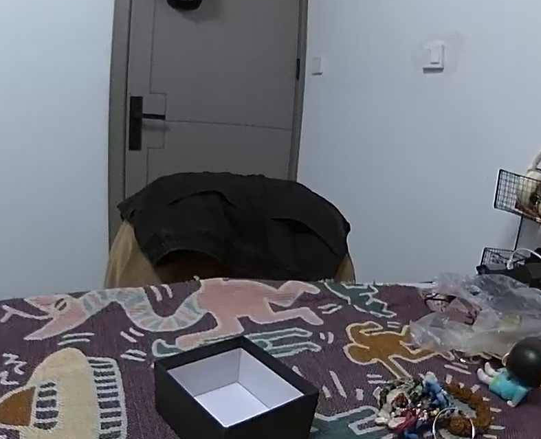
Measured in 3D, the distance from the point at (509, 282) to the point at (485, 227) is 0.55 meters.
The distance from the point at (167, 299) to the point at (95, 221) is 1.27 meters.
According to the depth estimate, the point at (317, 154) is 1.92 meters from the camera.
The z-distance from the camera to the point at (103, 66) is 1.60 meters.
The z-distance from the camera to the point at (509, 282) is 0.61 meters.
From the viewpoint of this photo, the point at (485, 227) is 1.10 meters away.
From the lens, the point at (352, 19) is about 1.62 meters away.
